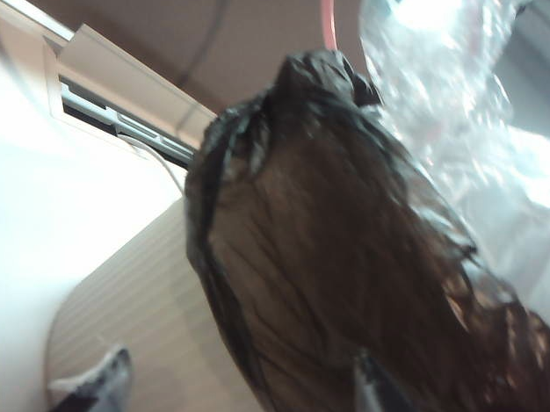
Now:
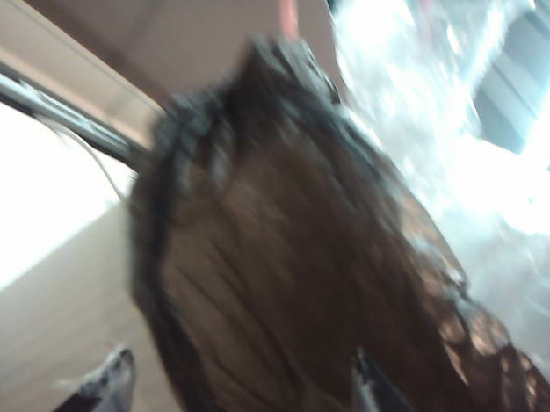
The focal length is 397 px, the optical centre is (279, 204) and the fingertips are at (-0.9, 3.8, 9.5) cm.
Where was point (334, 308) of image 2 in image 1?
[350, 268]
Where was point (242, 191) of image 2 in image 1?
[273, 176]
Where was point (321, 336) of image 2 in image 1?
[340, 291]
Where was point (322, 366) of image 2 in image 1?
[342, 316]
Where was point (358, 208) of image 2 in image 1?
[370, 185]
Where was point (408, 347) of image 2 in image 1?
[414, 299]
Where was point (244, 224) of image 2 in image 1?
[275, 202]
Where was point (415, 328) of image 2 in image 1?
[420, 283]
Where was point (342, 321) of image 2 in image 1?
[357, 278]
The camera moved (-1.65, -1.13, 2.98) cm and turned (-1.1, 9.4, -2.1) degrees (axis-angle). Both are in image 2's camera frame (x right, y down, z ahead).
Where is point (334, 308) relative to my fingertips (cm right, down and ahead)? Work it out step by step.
In image 1: (350, 268)
Lens distortion: small
With the camera's turn undone = (350, 268) rotated by (1.1, -9.4, 2.1) degrees = (282, 261)
Shift in x = 282 - 334 = -52 px
Pixels from centre = 282 - 279 = 3 px
Depth = (focal length * move right - pixels from centre * move ahead) / shift = (397 * (-1.65) - 3 * 2.98) / (-52) = (-655.05 - 8.94) / (-52) = -663.99 / (-52) = 12.8 cm
Right of the camera = (x - centre x) * depth / focal length = (334 - 279) * 12.8 / 397 = 1.8 cm
Down from the camera = (y - centre y) * depth / focal length = (308 - 204) * 12.8 / 397 = 3.4 cm
From the fingertips = (right, down, depth) - fingertips = (1.8, 3.4, 12.8) - (-0.9, 3.8, 9.5) = (2.7, -0.4, 3.3) cm
Between the fingers? no
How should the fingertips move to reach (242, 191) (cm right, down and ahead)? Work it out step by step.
In image 1: (273, 176)
Lens distortion: small
With the camera's turn undone = (273, 176) rotated by (1.1, -9.4, 2.1) degrees = (208, 166)
Shift in x = 208 - 242 = -34 px
Pixels from centre = 208 - 279 = -71 px
Depth = (focal length * move right - pixels from centre * move ahead) / shift = (397 * (-1.65) - (-71) * 2.98) / (-34) = (-655.05 - (-211.58)) / (-34) = -443.47 / (-34) = 13.0 cm
Right of the camera = (x - centre x) * depth / focal length = (242 - 279) * 13.0 / 397 = -1.2 cm
Down from the camera = (y - centre y) * depth / focal length = (191 - 204) * 13.0 / 397 = -0.4 cm
From the fingertips = (right, down, depth) - fingertips = (-1.2, -0.4, 13.0) - (-0.9, 3.8, 9.5) = (-0.3, -4.2, 3.5) cm
Between the fingers? no
